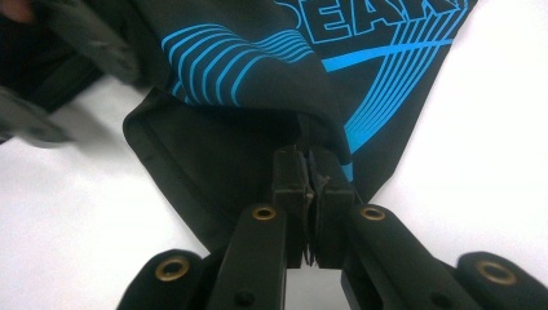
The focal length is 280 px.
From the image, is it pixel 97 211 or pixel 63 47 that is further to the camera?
pixel 63 47

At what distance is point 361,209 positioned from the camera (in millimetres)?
73

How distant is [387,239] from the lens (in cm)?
6.2

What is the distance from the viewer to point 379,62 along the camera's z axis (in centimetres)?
18.5

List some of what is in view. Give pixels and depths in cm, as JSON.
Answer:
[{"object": "black cloth", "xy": [259, 122], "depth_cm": 14.9}]

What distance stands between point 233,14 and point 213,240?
0.115m

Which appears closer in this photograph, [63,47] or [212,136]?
[212,136]

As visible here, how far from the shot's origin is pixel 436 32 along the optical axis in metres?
0.194

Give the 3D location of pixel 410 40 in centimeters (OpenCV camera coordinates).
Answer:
(9.3, -7.8, 19.1)

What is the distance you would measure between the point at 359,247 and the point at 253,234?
0.079 ft

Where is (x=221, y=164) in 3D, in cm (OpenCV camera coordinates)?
(-2.6, 0.5, 13.9)

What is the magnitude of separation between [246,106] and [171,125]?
0.212ft

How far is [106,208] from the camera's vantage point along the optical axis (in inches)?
5.52

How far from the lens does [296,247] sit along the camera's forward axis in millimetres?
79

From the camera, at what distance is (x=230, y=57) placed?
0.344ft

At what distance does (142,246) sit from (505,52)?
266 mm

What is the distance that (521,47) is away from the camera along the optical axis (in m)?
0.204

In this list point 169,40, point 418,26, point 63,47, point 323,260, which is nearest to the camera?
point 323,260
